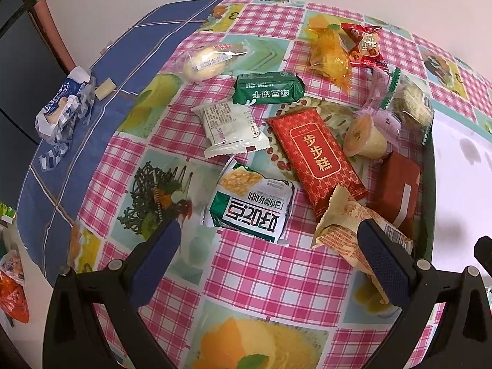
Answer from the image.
Query: Which one is more distant from the lens: the red candy pack located at (365, 46) or the brown pack located at (399, 189)? Answer in a sentence.
Result: In this photo, of the red candy pack located at (365, 46) and the brown pack located at (399, 189), the more distant one is the red candy pack.
